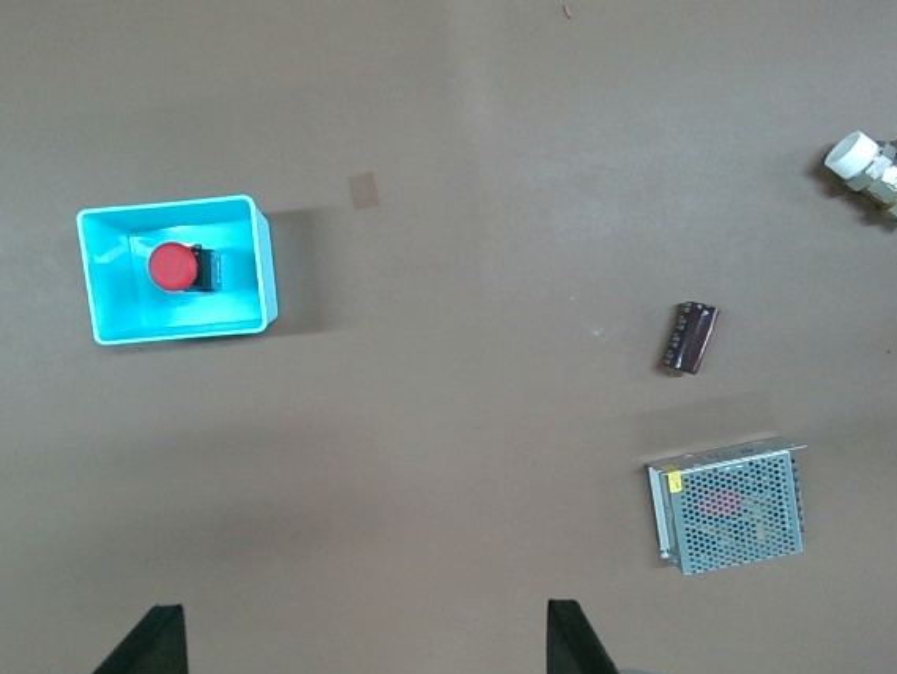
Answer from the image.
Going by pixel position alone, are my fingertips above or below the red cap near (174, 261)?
below
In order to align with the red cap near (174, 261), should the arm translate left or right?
left
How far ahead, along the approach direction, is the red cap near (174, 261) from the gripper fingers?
32.5 centimetres
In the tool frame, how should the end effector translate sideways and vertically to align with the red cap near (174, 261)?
left: 17.4 centimetres, up: 13.2 centimetres
